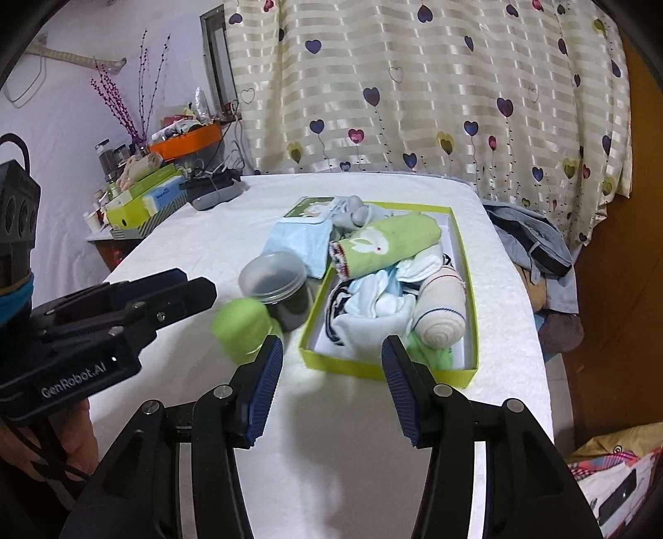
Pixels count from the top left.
camera proximity the spot at pixel x=406, y=268 vs the box at x=359, y=367: box at x=359, y=367
farther object (the spot at pixel x=393, y=68 | the spot at pixel x=313, y=450): spot at pixel x=393, y=68
depth to the spot at pixel x=282, y=224 (inches): 12.0
